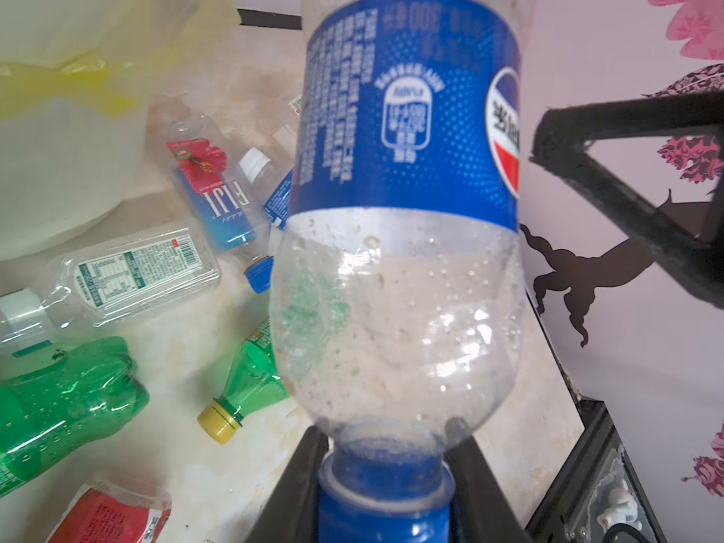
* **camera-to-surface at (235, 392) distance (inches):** 11.3
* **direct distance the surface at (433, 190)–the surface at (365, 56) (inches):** 1.2
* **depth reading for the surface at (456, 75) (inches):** 2.5
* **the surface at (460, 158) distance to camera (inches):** 2.4
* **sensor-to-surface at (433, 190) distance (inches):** 2.4
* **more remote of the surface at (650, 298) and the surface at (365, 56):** surface at (650, 298)
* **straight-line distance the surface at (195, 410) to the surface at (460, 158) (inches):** 12.6
